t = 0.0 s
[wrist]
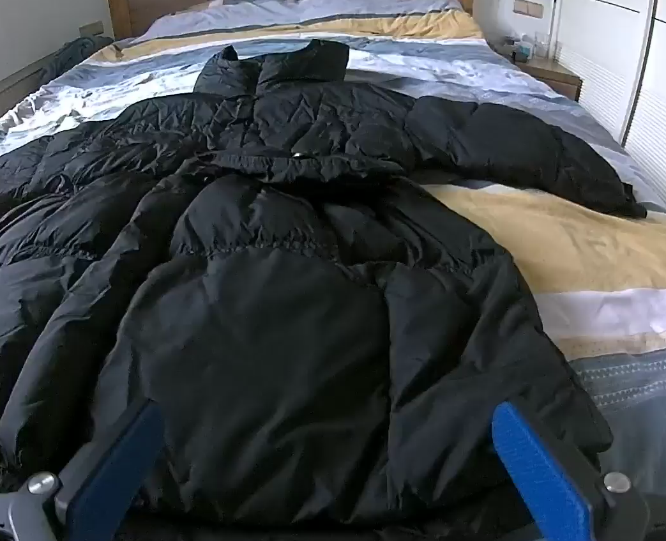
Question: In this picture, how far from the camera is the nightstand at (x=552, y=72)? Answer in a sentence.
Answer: Looking through the camera, the nightstand at (x=552, y=72) is about 146.1 cm away.

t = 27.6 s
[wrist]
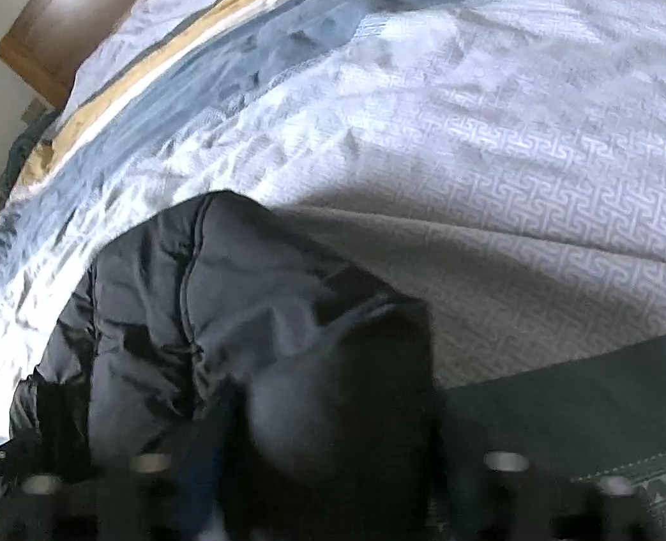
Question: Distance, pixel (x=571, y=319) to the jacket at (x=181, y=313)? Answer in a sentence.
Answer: Between pixel (x=571, y=319) and the jacket at (x=181, y=313), the distance is 15.7 cm.

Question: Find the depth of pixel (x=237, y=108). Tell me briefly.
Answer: In camera coordinates, pixel (x=237, y=108) has a depth of 35.3 cm.

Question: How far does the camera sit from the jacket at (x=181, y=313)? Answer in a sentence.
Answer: The jacket at (x=181, y=313) appears at a camera distance of 16.4 cm.

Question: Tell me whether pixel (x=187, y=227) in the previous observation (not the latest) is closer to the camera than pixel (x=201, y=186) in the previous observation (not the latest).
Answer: Yes.

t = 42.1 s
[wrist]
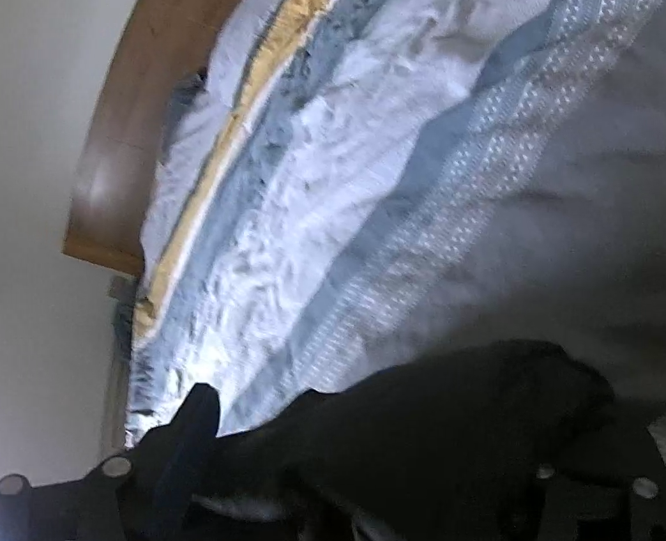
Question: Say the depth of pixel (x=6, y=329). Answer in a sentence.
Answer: Relative to the camera, pixel (x=6, y=329) sits at a depth of 146.5 cm.

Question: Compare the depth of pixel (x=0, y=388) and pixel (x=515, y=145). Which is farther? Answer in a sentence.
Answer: Between pixel (x=0, y=388) and pixel (x=515, y=145), the object deeper in the scene is pixel (x=0, y=388).

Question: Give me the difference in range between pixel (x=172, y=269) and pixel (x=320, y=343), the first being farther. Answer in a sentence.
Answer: Behind pixel (x=320, y=343), at a greater camera distance, sits pixel (x=172, y=269), by 87.2 cm.

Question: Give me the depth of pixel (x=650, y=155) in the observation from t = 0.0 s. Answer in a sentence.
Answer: The camera sees pixel (x=650, y=155) in the observation from t = 0.0 s at a depth of 110.0 cm.

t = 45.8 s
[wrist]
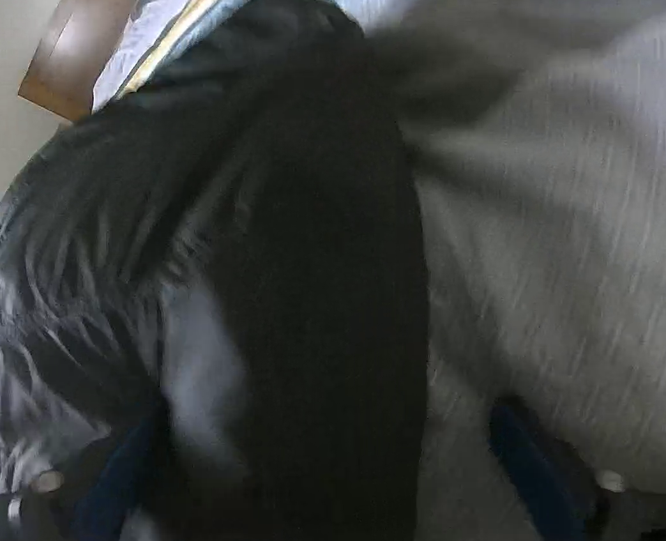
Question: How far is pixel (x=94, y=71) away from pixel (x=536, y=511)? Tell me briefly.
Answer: As the crow flies, pixel (x=94, y=71) to pixel (x=536, y=511) is 192.6 cm.

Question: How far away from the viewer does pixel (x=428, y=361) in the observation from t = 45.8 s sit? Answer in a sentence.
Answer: Looking through the camera, pixel (x=428, y=361) in the observation from t = 45.8 s is about 12.3 cm away.

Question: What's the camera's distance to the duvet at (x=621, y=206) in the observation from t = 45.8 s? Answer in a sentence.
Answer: Measured from the camera, the duvet at (x=621, y=206) in the observation from t = 45.8 s is 9.2 cm away.

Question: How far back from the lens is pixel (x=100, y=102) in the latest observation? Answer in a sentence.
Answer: The depth at pixel (x=100, y=102) in the latest observation is 121.8 cm.

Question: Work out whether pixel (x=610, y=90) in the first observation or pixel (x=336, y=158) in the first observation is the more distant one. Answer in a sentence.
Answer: For pixel (x=610, y=90) in the first observation versus pixel (x=336, y=158) in the first observation, the deeper object is pixel (x=610, y=90) in the first observation.

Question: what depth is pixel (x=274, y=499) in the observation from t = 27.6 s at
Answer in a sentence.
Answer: The camera is separated from pixel (x=274, y=499) in the observation from t = 27.6 s by 8.5 cm.

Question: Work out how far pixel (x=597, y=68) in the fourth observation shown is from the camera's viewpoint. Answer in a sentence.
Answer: The estimated depth of pixel (x=597, y=68) in the fourth observation shown from the camera is 10.6 cm.

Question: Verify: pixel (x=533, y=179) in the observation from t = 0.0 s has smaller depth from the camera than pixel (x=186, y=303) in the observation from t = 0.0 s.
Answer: No.

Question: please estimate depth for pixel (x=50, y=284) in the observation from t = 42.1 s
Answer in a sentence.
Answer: From the lens, pixel (x=50, y=284) in the observation from t = 42.1 s is about 170.6 cm away.

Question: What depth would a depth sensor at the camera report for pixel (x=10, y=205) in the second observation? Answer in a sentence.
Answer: The depth of pixel (x=10, y=205) in the second observation is 83.3 cm.

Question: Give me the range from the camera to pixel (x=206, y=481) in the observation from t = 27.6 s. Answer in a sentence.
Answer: Pixel (x=206, y=481) in the observation from t = 27.6 s sits 7.8 cm from the camera.

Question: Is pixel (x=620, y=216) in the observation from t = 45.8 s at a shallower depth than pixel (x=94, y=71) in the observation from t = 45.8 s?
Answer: Yes.

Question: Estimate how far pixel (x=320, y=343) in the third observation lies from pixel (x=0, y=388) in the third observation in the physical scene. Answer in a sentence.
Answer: A string stretched from pixel (x=0, y=388) in the third observation to pixel (x=320, y=343) in the third observation would measure 185.3 cm.

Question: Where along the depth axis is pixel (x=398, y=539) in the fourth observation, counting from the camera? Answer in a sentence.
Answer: The distance from the camera to pixel (x=398, y=539) in the fourth observation is 10.0 cm.

